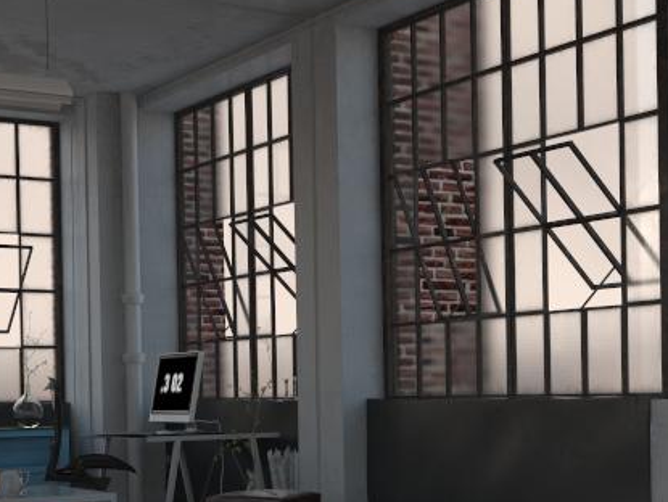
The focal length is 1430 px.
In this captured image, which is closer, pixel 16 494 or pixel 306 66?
pixel 16 494

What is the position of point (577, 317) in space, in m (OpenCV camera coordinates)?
(1.24, 0.34, 7.21)

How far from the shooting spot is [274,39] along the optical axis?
950 centimetres

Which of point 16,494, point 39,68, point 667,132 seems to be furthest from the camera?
point 39,68

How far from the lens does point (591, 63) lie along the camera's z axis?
23.7 feet

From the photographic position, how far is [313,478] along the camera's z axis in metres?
8.88

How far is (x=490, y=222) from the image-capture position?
7904 millimetres

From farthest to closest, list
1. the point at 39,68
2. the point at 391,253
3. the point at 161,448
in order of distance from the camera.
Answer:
1. the point at 161,448
2. the point at 39,68
3. the point at 391,253

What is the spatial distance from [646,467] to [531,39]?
245 cm

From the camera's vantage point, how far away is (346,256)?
8703 millimetres

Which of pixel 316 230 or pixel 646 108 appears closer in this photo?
pixel 646 108

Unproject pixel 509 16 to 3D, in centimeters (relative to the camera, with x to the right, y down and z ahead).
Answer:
(95, -126, 783)

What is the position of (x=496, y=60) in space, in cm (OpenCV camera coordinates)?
(89, -104, 791)

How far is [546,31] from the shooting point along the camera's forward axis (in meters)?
7.54

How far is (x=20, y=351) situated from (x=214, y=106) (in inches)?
101

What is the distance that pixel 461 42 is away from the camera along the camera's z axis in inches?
324

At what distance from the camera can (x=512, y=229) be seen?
7701mm

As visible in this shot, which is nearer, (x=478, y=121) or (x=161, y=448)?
(x=478, y=121)

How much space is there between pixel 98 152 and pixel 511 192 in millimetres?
4461

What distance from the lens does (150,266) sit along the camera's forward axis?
11356mm

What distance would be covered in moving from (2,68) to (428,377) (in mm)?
4076

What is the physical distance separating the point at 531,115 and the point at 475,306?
1.23 m

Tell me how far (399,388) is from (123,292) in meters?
3.31
